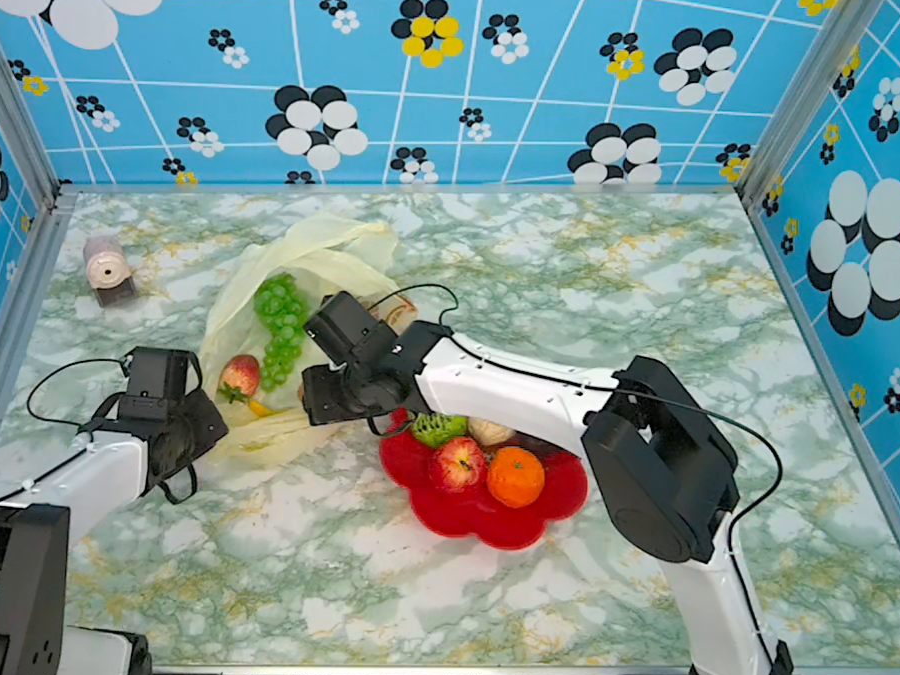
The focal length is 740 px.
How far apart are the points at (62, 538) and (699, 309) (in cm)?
92.5
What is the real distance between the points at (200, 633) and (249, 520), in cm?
13.0
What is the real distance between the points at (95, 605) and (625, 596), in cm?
59.3
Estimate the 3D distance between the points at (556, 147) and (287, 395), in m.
0.605
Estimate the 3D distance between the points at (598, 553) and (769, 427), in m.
0.302
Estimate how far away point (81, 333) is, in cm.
105.3
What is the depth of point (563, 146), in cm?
121.7
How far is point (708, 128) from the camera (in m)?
1.186
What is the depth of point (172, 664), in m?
0.790
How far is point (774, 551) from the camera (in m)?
0.857
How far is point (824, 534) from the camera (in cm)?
87.0
